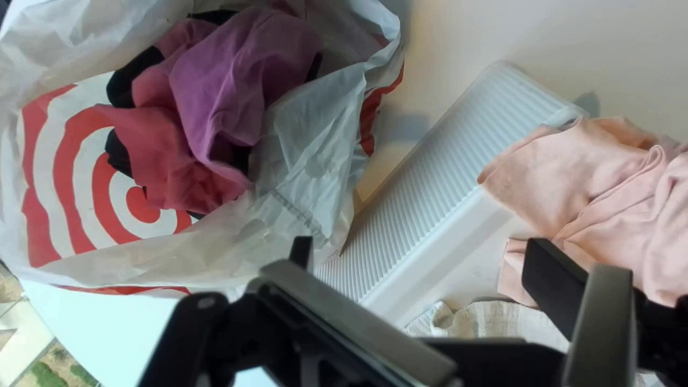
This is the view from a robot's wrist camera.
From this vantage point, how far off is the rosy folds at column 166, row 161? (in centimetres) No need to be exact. 38
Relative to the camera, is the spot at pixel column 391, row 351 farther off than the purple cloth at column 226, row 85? no
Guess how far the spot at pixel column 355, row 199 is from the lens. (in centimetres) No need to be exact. 50
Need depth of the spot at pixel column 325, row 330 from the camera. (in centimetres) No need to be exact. 9
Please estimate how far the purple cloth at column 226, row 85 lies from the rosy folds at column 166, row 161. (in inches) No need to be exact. 4
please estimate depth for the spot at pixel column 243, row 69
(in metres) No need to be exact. 0.33
